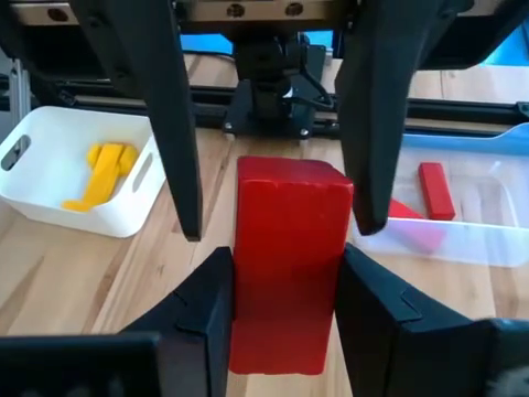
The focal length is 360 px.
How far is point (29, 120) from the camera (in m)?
0.480
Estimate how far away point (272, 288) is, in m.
0.098
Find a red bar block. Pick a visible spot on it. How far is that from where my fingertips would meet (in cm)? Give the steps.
Where the fingertips would meet: at (279, 260), depth ≈ 10.9 cm
Red bar block: at (295, 193), depth ≈ 9.1 cm
Forward = object depth − fingertip depth = 9.1 − 10.9 = -1.8 cm
Right of the fingertips ≈ 0.2 cm
Down from the fingertips ≈ -2.0 cm
Straight-line distance = √(forward² + right² + down²) = √((-1.8)² + 0.2² + (-2.0)²) = 2.7 cm
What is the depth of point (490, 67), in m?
0.548
